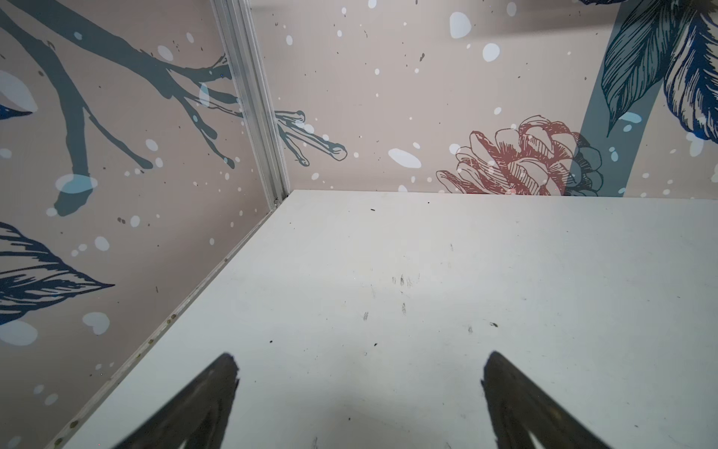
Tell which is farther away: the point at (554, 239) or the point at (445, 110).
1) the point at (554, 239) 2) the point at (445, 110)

2) the point at (445, 110)

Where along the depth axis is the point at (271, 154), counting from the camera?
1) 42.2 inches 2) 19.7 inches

2) 19.7 inches

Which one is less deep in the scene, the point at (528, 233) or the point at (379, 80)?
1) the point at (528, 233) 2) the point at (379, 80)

1) the point at (528, 233)

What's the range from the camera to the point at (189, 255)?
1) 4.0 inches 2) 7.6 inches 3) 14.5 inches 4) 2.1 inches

3) 14.5 inches

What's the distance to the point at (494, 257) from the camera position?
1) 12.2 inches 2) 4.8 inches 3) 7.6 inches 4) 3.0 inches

1) 12.2 inches

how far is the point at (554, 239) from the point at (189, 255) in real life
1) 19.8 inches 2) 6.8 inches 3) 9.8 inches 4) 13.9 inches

1) 19.8 inches

